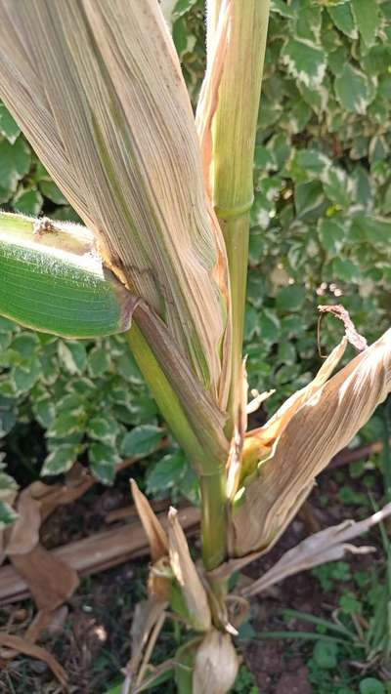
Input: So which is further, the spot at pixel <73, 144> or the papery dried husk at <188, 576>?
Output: papery dried husk at <188, 576>
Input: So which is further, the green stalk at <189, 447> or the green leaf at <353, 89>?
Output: green leaf
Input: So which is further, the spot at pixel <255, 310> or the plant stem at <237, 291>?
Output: spot at pixel <255, 310>
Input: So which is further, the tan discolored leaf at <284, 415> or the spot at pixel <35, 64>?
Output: tan discolored leaf at <284, 415>
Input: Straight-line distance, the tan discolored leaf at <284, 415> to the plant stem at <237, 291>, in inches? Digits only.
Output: 4.3
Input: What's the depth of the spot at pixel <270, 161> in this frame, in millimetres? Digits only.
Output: 1020
